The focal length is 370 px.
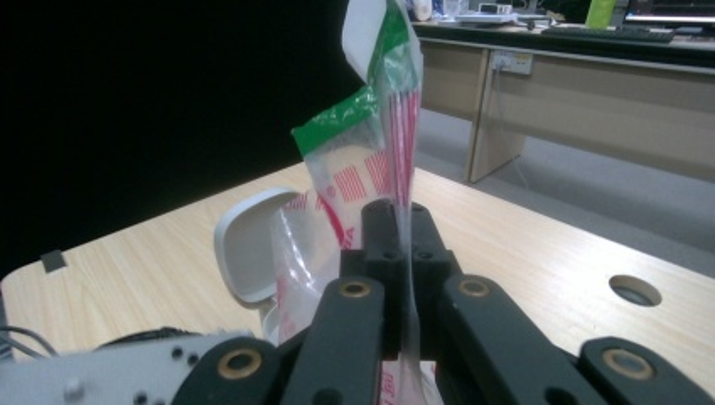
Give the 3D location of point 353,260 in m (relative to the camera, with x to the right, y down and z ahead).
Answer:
(-0.001, 0.014, 0.087)

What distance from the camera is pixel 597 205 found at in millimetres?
1809

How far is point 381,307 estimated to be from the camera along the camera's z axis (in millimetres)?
66

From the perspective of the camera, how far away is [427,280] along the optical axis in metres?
0.079

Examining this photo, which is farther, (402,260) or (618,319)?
(618,319)

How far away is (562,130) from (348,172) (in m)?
1.716

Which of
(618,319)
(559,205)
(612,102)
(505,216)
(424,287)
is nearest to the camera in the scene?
(424,287)

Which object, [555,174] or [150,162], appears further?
[555,174]

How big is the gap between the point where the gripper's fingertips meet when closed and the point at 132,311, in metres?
0.394

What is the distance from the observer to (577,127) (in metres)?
1.531

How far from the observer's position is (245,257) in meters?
0.245

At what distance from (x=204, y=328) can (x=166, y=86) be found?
57.7 cm

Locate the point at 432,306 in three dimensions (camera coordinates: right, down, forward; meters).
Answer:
(0.016, 0.022, 0.079)

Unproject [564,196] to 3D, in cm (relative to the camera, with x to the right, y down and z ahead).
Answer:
(106.5, -3.1, 187.6)

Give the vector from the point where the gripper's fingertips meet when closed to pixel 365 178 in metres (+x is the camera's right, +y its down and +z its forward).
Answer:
(-0.006, -0.016, 0.029)

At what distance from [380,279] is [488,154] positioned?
6.660 ft

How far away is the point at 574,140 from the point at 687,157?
375 millimetres

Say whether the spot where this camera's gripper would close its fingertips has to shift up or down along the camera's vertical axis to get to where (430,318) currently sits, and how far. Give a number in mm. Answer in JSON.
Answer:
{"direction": "down", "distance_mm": 18}

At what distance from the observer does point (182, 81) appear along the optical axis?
2.527 ft

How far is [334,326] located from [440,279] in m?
0.029

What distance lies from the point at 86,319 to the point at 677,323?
0.612 m

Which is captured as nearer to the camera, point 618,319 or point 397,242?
point 397,242

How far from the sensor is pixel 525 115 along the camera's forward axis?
166.9 centimetres

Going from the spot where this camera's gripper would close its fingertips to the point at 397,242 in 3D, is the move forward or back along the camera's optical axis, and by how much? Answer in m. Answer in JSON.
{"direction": "back", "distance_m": 0.024}

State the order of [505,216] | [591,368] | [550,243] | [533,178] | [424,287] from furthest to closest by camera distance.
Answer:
[533,178] → [505,216] → [550,243] → [424,287] → [591,368]

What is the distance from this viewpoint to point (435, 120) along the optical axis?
2.688m

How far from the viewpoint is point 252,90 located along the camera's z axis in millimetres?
900
